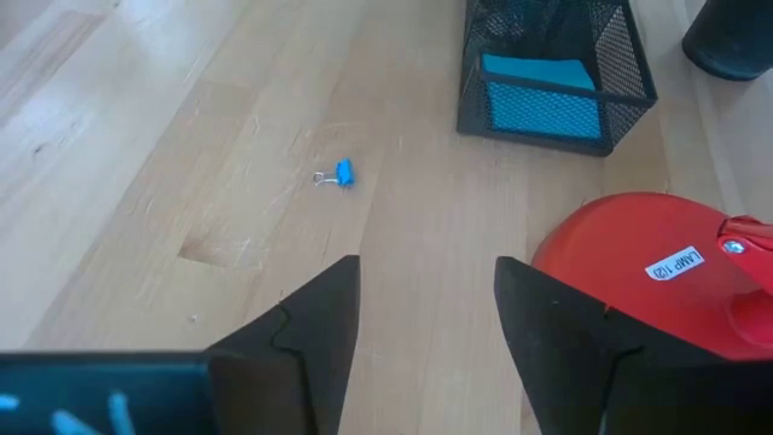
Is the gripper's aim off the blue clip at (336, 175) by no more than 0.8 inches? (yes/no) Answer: No.
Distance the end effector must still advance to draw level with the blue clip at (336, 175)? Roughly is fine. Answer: 14 centimeters.
